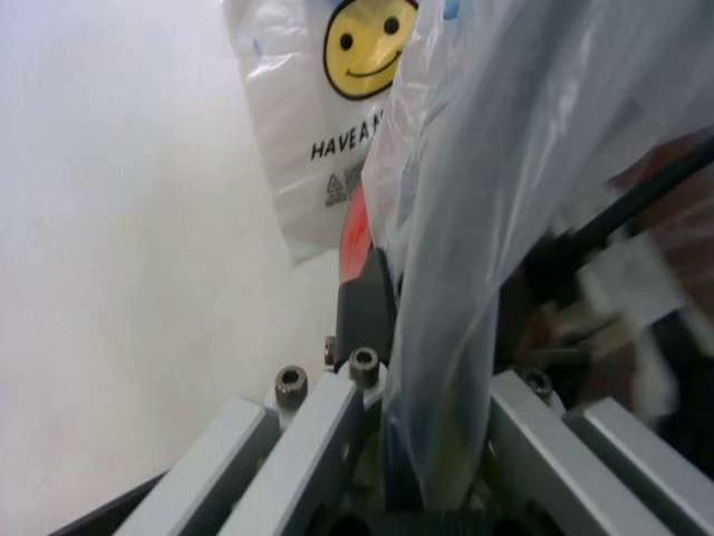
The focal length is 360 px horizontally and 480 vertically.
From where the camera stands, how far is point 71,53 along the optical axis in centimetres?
35.6

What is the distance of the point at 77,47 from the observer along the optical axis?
356 mm

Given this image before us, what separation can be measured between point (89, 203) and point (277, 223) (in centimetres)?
21.3

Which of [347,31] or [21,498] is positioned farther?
[21,498]

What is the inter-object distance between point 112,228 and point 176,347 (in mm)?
149

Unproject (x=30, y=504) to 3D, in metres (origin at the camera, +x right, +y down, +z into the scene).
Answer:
(-0.485, 0.258, 0.539)

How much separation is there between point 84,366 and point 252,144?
0.32 meters

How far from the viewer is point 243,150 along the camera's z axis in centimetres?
43.5

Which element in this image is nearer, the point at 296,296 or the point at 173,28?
the point at 173,28

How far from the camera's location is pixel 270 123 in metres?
0.43

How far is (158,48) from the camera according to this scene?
37.5 cm

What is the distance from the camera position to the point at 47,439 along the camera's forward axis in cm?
50.5

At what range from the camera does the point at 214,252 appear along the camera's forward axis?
47.3 cm

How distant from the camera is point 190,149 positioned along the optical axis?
41.9cm

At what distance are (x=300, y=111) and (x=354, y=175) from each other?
0.09 metres

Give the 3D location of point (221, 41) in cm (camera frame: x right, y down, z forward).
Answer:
(-14.4, -18.7, 38.7)
